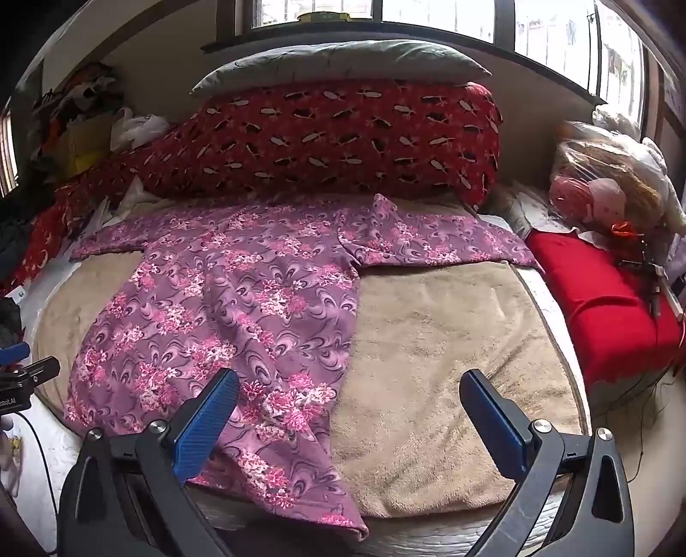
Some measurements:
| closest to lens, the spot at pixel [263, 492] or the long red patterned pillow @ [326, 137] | The spot at pixel [263, 492]. |
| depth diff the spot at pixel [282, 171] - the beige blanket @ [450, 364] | 12.8 inches. |
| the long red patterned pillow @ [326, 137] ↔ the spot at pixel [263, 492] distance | 24.6 inches. |
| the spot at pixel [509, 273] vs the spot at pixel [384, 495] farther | The spot at pixel [509, 273]. |
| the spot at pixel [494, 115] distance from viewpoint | 17.5 inches. |
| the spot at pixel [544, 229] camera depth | 20.9 inches. |
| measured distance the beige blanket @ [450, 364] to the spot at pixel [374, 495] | 6.1 inches. |
